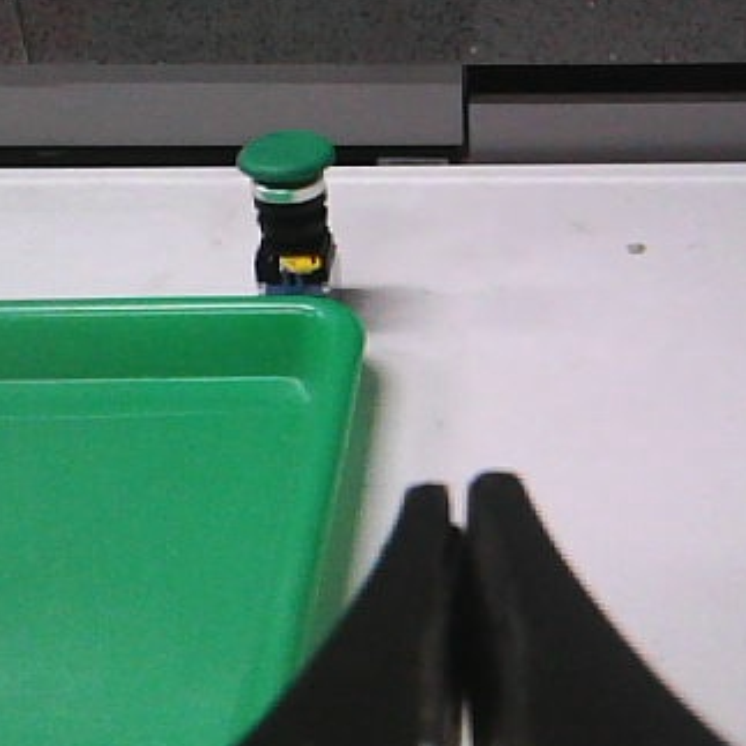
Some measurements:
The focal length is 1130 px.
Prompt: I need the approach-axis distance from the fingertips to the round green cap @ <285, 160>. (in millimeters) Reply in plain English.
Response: The approach-axis offset between the TCP and the round green cap @ <285, 160> is 323 millimeters.

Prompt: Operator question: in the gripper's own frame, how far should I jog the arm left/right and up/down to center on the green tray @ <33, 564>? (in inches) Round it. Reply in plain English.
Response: To center the green tray @ <33, 564> on the tool axis, the gripper moves 5 inches left and 6 inches down.

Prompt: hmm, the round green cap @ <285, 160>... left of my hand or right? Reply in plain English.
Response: In this image, the round green cap @ <285, 160> sits on the gripper's left.

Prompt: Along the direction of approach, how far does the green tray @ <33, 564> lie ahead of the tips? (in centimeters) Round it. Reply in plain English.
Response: Depth-wise, along the approach, the green tray @ <33, 564> lies in front of the fingers by 20 centimeters.

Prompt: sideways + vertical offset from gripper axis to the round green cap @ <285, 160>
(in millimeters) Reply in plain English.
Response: To center the round green cap @ <285, 160> on the tool axis, the gripper moves 70 millimeters left and 48 millimeters down.

